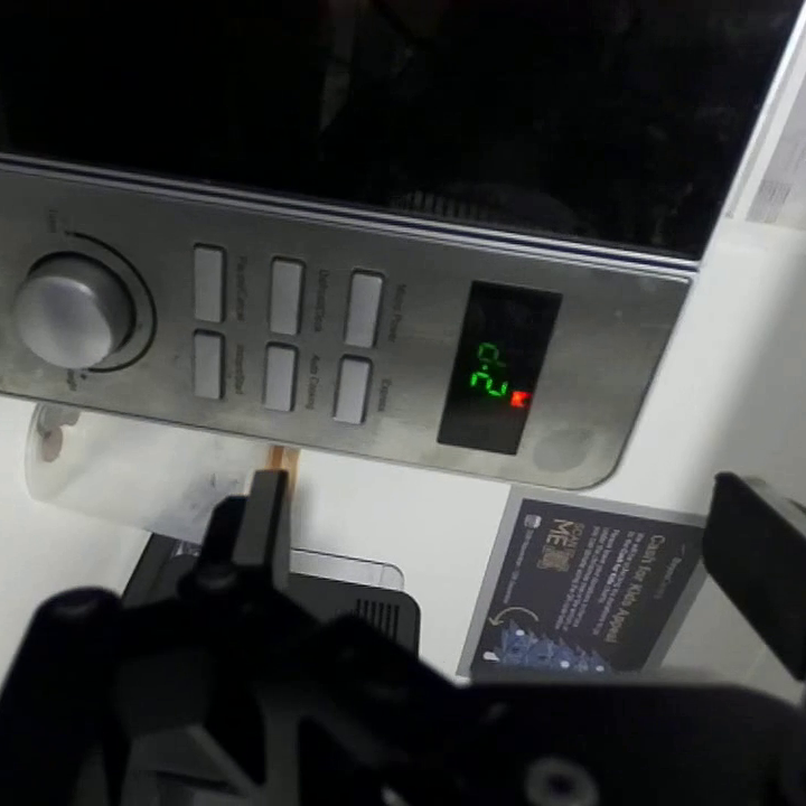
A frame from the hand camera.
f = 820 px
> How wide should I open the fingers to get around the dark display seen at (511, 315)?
About 0.9 inches.
